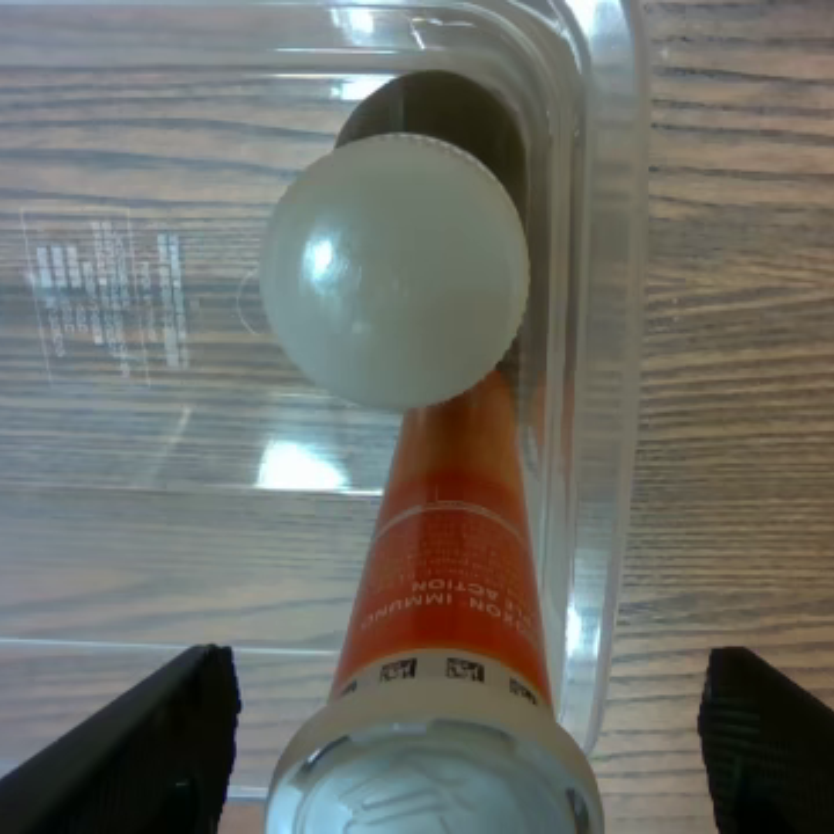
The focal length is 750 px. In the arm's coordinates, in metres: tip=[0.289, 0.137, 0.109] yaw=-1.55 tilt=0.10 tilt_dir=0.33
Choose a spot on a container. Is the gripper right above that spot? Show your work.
Container: pixel (54, 485)
Where the gripper would land: (455, 690)
Offset right in the picture ≈ -0.125 m
Offset up in the picture ≈ -0.030 m, after correcting for the viewing angle (in raw pixels, the point is above the landing spot)
Picture right, in the arm's axes = (cos(yaw), sin(yaw)) = (cos(-1.55), sin(-1.55)) = (0.021, -1.000)
Picture up, in the arm's axes = (-sin(yaw), cos(yaw)) = (1.000, 0.021)
Move = offset right × picture right + offset up × picture up = -0.125 × (0.021, -1.000) + (-0.030) × (1.000, 0.021) = (-0.033, 0.124) m
New position = tip + move = (0.289, 0.137) + (-0.033, 0.124) = (0.256, 0.261) m
Length of the move = √((-0.033)² + 0.124²) = 0.128 m
Lined up (within 0.02 m)? 0.128 ≥ 0.02, so no
